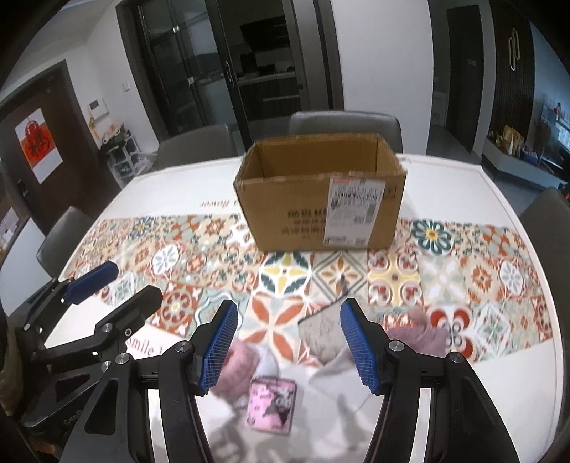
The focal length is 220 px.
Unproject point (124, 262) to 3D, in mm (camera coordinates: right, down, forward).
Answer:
(-420, 43, 448)

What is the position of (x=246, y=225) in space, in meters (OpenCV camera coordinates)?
(-0.087, -0.041, 0.450)

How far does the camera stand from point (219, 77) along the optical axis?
241.0 centimetres

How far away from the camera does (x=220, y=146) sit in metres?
0.71

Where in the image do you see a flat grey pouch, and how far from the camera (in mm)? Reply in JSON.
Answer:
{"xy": [322, 333], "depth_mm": 268}

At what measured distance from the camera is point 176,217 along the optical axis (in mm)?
523

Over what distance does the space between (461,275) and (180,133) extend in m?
2.10

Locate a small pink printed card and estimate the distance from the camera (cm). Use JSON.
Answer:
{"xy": [272, 404], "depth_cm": 20.3}

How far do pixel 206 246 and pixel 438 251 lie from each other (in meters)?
0.45

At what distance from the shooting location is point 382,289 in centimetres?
30.7

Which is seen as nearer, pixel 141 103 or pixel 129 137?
pixel 141 103

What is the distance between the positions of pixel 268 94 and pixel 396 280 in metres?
3.40

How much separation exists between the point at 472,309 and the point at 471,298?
0.80 inches

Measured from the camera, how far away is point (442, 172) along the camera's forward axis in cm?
47.9

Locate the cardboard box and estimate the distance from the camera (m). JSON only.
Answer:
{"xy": [320, 206], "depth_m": 0.292}

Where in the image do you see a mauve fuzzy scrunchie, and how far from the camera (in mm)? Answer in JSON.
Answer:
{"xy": [420, 337], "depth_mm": 201}

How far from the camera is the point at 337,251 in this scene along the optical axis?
368 mm

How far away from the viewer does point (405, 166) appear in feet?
1.69

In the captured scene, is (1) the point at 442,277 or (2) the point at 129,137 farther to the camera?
(2) the point at 129,137

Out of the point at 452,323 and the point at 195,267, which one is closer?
the point at 452,323

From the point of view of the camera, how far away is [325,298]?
316mm
